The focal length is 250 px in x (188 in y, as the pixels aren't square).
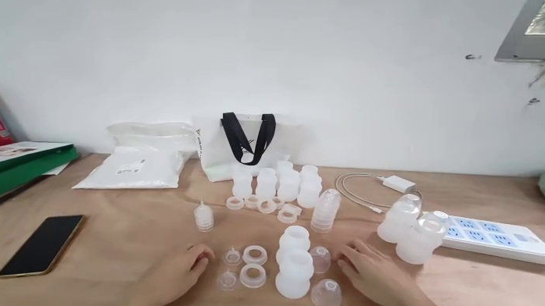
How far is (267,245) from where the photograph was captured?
49.4 cm

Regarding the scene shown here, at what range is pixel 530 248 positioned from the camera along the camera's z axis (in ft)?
1.741

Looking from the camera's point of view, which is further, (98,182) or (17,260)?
(98,182)

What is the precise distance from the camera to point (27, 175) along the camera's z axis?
24.85 inches

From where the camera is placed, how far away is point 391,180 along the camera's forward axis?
76.6 centimetres

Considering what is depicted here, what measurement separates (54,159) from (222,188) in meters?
0.573

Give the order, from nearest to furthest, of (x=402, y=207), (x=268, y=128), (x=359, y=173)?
1. (x=402, y=207)
2. (x=268, y=128)
3. (x=359, y=173)

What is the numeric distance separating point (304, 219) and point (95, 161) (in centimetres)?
67.8

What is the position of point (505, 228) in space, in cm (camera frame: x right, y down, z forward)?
(47.4, 20.7, 57.5)

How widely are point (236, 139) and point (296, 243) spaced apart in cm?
31.6

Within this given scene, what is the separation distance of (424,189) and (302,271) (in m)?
0.537

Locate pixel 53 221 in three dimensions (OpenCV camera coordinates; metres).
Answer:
(-0.484, 0.201, 0.493)

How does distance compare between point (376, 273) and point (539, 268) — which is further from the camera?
point (539, 268)

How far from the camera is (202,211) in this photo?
0.493m

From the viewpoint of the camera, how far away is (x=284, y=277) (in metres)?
0.367

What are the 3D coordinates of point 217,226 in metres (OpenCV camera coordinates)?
(-0.120, 0.211, 0.528)

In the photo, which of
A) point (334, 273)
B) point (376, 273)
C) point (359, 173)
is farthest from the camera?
point (359, 173)

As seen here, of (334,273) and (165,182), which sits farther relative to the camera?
(165,182)

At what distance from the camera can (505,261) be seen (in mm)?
515

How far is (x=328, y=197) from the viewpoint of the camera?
52.1 cm

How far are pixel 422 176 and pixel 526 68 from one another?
429mm

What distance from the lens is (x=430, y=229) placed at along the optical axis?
45.9 cm

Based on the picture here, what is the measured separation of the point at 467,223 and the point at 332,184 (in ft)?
0.983
